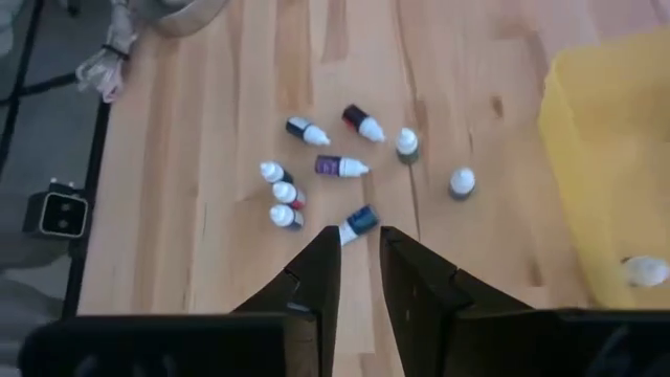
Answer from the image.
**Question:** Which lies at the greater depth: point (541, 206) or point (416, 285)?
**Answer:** point (541, 206)

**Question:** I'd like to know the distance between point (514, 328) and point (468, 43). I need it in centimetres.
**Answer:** 33.9

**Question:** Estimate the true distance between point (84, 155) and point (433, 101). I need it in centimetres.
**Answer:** 42.4

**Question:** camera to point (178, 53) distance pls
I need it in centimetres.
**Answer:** 43.0

